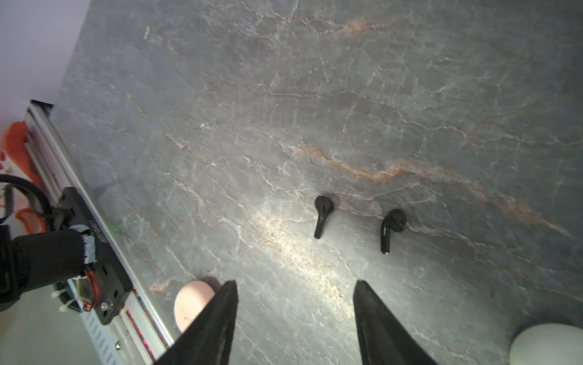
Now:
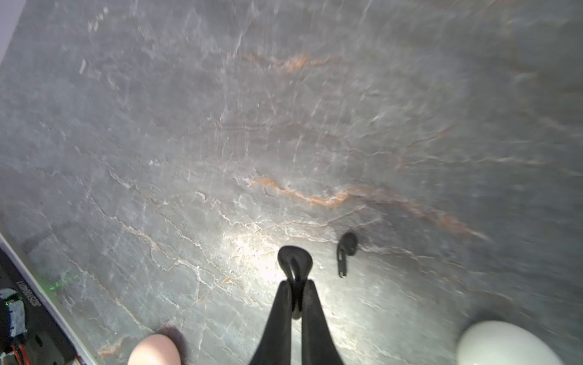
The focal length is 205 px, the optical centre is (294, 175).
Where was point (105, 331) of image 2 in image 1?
[156, 271]
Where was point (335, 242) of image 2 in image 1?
[380, 218]
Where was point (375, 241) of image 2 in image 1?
[426, 222]
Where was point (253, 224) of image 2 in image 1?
[296, 191]
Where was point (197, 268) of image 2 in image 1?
[238, 227]
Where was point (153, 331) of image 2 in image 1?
[196, 278]
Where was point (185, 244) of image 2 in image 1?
[229, 204]
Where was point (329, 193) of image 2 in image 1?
[378, 167]
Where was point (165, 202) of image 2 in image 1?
[213, 163]
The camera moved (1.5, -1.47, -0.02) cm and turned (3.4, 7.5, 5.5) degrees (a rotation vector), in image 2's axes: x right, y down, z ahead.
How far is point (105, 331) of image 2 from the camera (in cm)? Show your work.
Same point in image 1: (156, 271)
Lens distortion: small, but non-square pixels can throw off triangulation
Depth by eye ≈ 21.5 cm
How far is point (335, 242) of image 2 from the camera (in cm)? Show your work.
Same point in image 1: (380, 218)
Lens distortion: small
With the camera's turn undone = (380, 218) rotated by (-3.4, -7.5, -5.5) degrees = (355, 222)
Shift in x = 355 − 335 = 20 px
Pixels from centre = 355 − 294 = 61 px
Depth = (focal length × move right − pixels from centre × move ahead) / shift = (205 × 1.5 − 61 × (-0.02)) / 20 = (307.5 − (-1.22)) / 20 = 308.72 / 20 = 15.4 cm
